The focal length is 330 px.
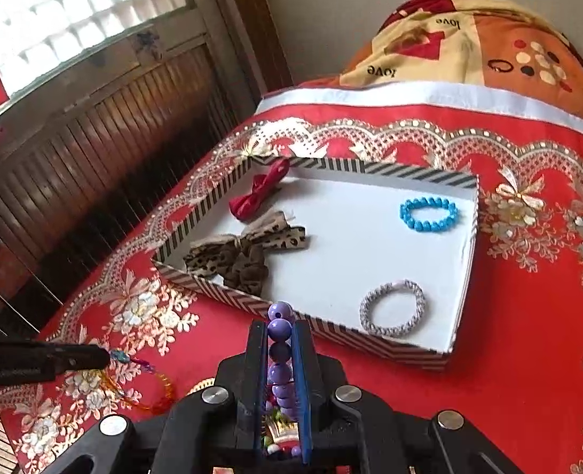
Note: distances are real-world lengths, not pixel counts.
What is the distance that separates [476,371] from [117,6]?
2.612 feet

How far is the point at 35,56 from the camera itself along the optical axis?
0.37 m

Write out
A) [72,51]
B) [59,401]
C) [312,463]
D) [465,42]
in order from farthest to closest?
[465,42]
[72,51]
[59,401]
[312,463]

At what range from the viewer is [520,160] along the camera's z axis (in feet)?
1.18

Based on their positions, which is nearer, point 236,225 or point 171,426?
point 171,426

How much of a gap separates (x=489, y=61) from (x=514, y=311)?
1.507 feet

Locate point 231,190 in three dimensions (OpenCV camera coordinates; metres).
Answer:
(-0.085, -0.066, 0.462)

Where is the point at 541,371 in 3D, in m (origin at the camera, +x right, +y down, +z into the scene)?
(0.205, 0.106, 0.194)

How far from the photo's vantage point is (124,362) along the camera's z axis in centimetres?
30.6

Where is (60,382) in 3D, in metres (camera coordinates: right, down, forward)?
(-0.279, 0.177, 0.299)

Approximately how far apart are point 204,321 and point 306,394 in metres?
0.27

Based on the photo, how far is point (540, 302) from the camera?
23.7 centimetres

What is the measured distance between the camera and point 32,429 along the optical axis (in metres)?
0.25

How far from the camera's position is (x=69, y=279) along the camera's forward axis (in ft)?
1.70

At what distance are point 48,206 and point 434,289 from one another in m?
0.59

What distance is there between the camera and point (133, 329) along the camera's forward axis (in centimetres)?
33.8

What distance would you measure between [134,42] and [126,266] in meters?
0.45

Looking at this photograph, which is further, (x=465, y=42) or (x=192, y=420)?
(x=465, y=42)

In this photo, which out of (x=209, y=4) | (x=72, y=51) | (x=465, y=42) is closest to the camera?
(x=72, y=51)

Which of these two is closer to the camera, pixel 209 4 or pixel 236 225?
pixel 236 225

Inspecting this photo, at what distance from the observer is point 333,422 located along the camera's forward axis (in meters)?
0.07

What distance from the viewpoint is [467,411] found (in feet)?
0.64

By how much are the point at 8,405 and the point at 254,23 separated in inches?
38.74
